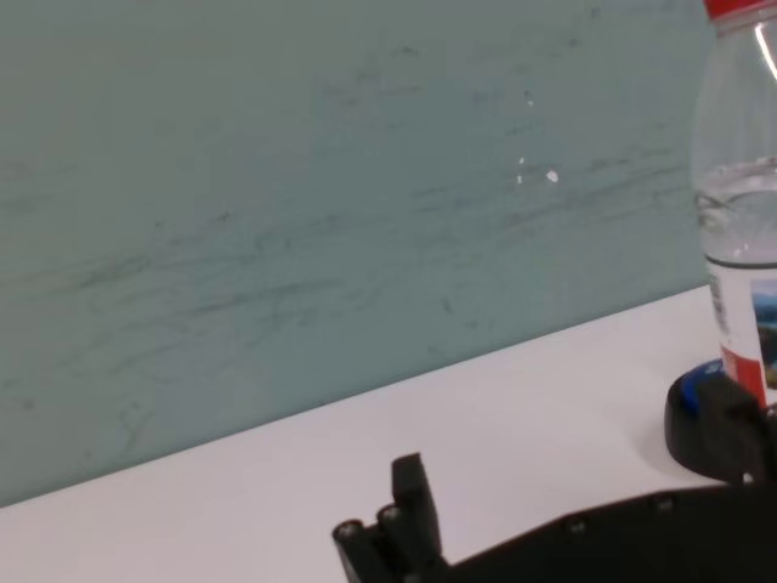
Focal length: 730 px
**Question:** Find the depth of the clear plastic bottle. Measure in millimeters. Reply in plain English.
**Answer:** The camera is 250 mm from the clear plastic bottle.

